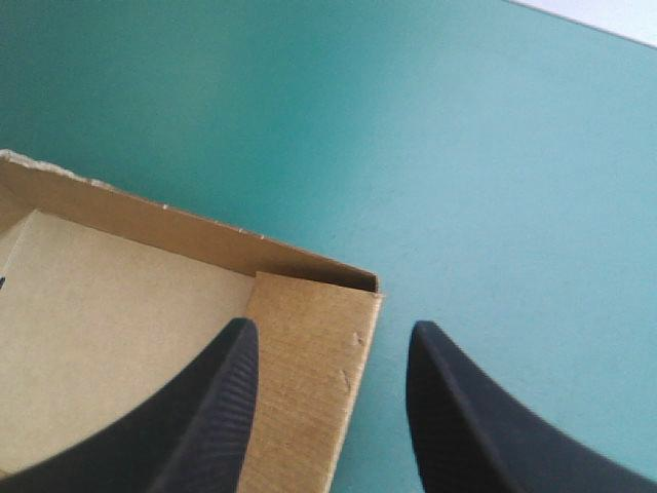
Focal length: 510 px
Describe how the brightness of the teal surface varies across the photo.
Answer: The teal surface is darker and more saturated toward the upper left and looks paler toward the right.
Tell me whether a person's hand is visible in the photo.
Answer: No, there is no person's hand in view.
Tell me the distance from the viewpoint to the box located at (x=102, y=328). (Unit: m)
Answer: Somewhere near 0.361 m.
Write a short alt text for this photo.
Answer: Two dark gripper fingers reach in from the bottom edge near the corner of a brown cardboard box on a teal surface.
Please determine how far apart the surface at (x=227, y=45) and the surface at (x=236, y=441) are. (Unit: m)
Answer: Roughly 0.385 m in a straight line.
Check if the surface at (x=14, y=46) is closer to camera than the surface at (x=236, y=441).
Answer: No.
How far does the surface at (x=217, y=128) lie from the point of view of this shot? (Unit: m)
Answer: Its depth is about 0.406 m.
